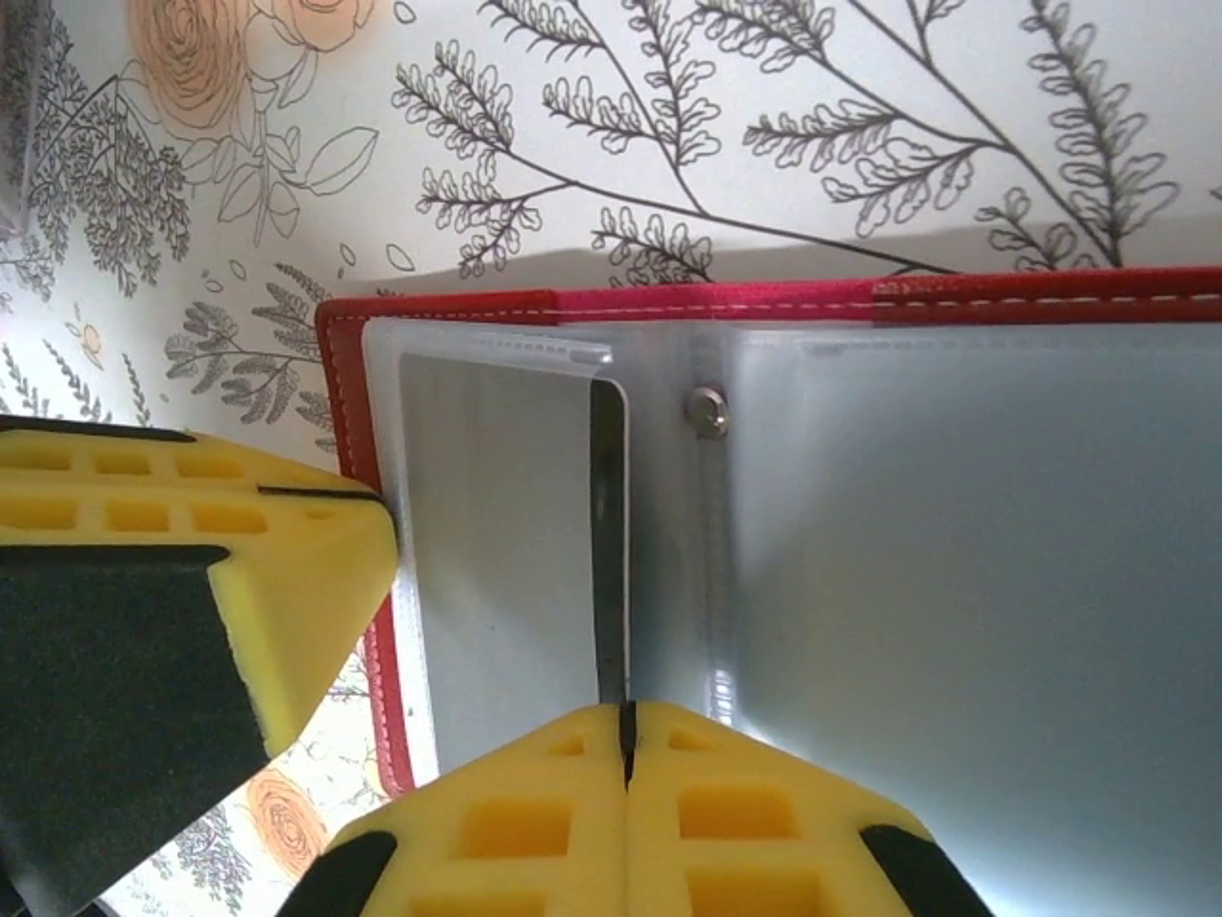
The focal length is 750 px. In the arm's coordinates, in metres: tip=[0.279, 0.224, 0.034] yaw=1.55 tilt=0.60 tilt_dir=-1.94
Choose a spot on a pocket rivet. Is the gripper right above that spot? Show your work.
Pocket rivet: at (707, 407)
Going straight down, the gripper lands at: (695, 673)
Offset right in the image ≈ 0.002 m
Offset up in the image ≈ 0.040 m
Image right, in the arm's axes = (cos(yaw), sin(yaw)) = (cos(1.55), sin(1.55)) = (0.021, 1.000)
Image up, in the arm's axes = (-sin(yaw), cos(yaw)) = (-1.000, 0.021)
Move = offset right × image right + offset up × image up = 0.002 × (0.021, 1.000) + 0.040 × (-1.000, 0.021) = (-0.040, 0.003) m
Goal = tip + move = (0.279, 0.224) + (-0.040, 0.003) = (0.239, 0.227) m
Distance to move = √((-0.040)² + 0.003²) = 0.040 m
Lined up (within 0.02 m)? 0.040 ≥ 0.02, so no
